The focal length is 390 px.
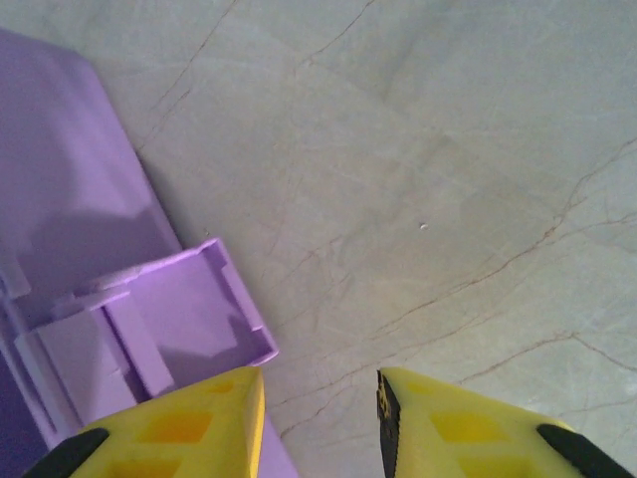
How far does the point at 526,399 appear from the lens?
11.5cm

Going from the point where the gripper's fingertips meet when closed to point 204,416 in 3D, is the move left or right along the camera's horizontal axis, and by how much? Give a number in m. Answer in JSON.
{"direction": "left", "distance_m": 0.021}

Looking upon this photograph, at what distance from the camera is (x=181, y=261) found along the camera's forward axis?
141 mm

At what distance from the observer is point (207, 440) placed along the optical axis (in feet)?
0.197

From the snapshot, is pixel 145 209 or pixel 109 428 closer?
pixel 109 428

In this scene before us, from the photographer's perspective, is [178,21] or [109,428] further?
[178,21]

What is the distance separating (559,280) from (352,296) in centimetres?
6.0

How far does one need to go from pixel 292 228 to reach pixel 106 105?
9.4 cm

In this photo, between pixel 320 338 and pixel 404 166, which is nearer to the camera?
pixel 404 166

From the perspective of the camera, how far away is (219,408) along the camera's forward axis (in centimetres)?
7.0

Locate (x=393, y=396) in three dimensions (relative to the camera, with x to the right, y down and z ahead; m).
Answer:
(0.015, 0.030, 0.075)

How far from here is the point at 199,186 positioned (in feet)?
0.490

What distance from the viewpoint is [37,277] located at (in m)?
0.102

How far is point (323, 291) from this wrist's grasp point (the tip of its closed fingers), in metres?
0.046

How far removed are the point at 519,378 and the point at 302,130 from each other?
0.101 m

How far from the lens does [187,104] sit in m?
0.145

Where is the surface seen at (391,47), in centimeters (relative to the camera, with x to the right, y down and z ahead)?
(2.3, -5.6, 11.3)

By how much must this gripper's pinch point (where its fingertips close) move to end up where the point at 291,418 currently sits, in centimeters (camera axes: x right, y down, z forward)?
(-1.0, 3.4, 5.8)

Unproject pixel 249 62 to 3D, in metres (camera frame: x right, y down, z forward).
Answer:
(-0.022, -0.060, 0.132)

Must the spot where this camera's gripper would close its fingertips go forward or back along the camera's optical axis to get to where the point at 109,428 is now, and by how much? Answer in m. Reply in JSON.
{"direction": "back", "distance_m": 0.030}

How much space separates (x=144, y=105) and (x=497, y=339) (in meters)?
0.152

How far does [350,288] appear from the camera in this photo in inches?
5.17

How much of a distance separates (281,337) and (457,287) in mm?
66

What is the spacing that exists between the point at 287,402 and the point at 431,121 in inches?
4.45

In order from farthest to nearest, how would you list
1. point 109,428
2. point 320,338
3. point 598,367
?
point 320,338, point 598,367, point 109,428

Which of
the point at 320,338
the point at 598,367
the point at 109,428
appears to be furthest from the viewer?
the point at 320,338

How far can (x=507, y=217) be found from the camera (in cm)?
10.8
